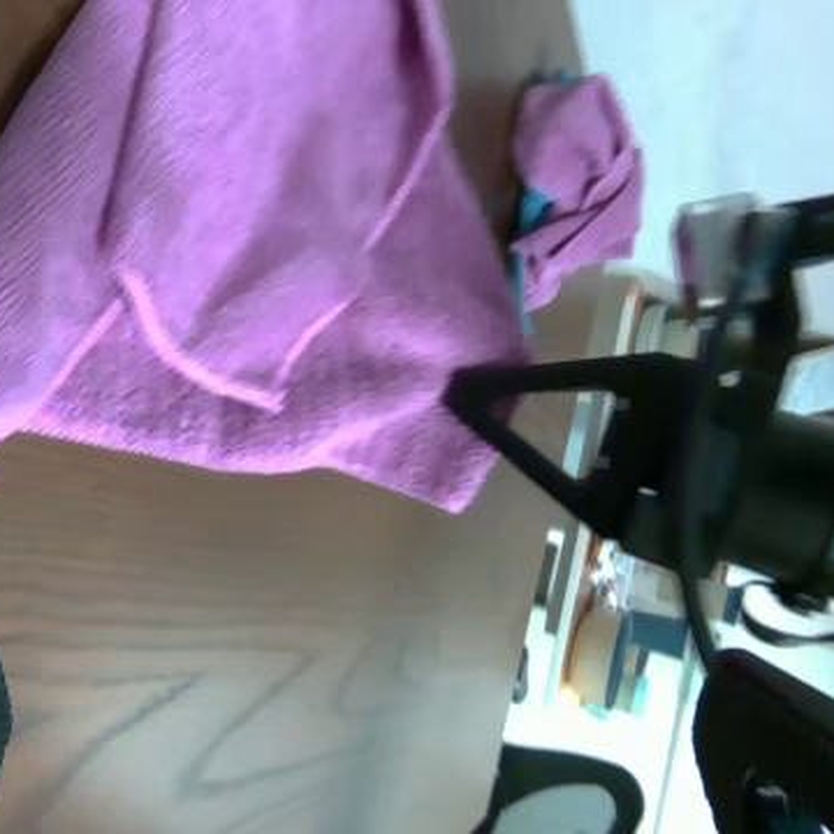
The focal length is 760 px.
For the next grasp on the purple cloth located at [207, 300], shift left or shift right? Left for the purple cloth located at [207, 300].
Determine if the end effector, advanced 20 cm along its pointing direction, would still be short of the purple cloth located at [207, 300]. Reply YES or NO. NO
